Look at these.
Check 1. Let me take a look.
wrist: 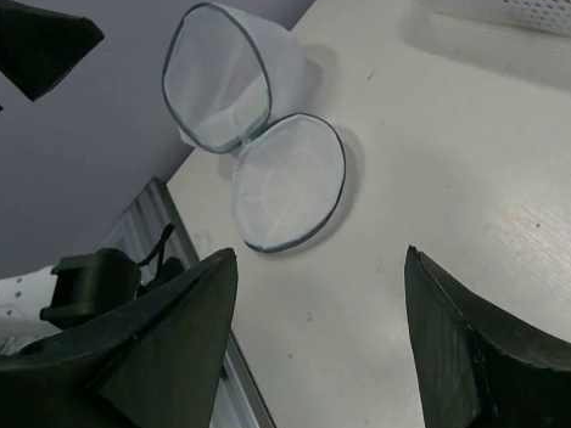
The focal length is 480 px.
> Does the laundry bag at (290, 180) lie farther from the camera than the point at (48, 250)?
no
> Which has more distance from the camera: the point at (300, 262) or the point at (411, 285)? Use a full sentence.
Of the point at (411, 285) and the point at (300, 262), the one farther from the camera is the point at (300, 262).
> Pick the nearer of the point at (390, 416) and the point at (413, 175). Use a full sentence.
Depth-wise, of the point at (390, 416) and the point at (413, 175), the nearer is the point at (390, 416).
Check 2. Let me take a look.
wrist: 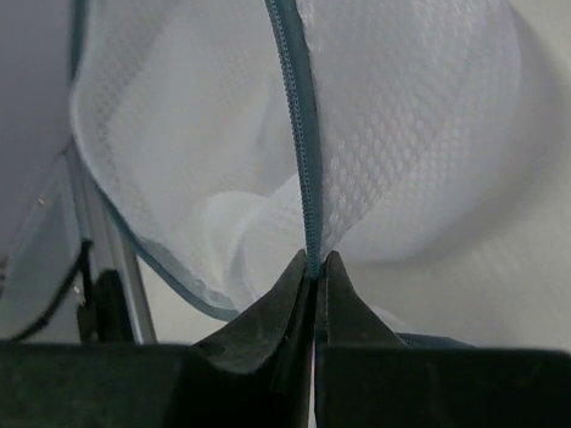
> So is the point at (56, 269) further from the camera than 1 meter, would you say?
no
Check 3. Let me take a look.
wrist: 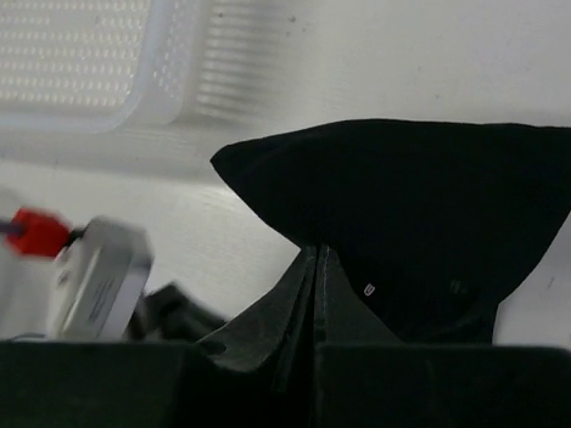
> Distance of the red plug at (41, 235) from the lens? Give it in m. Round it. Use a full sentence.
The depth of the red plug at (41, 235) is 0.22 meters.
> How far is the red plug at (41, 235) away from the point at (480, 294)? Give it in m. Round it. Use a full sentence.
The actual distance between the red plug at (41, 235) and the point at (480, 294) is close to 0.26 meters.
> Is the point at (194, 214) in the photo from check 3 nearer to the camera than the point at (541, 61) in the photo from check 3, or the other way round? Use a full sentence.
The nearer to the camera, of the point at (541, 61) in the photo from check 3 and the point at (194, 214) in the photo from check 3, is the point at (541, 61) in the photo from check 3.
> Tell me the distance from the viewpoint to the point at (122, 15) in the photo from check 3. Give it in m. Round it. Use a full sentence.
By my estimate, the point at (122, 15) in the photo from check 3 is 0.46 meters from the camera.
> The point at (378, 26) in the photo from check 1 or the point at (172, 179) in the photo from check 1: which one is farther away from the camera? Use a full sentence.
Between the point at (378, 26) in the photo from check 1 and the point at (172, 179) in the photo from check 1, the more distant from the lens is the point at (172, 179) in the photo from check 1.
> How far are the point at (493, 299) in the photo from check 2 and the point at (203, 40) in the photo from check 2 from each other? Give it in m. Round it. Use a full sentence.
Measured in 3D, the distance from the point at (493, 299) in the photo from check 2 to the point at (203, 40) in the photo from check 2 is 0.16 meters.
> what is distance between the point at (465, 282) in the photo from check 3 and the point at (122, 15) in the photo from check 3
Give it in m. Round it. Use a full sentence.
A string stretched from the point at (465, 282) in the photo from check 3 to the point at (122, 15) in the photo from check 3 would measure 0.39 meters.
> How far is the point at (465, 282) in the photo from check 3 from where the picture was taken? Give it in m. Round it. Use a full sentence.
By my estimate, the point at (465, 282) in the photo from check 3 is 0.30 meters from the camera.
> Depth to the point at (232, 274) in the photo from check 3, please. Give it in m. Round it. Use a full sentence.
The point at (232, 274) in the photo from check 3 is at a depth of 0.40 meters.
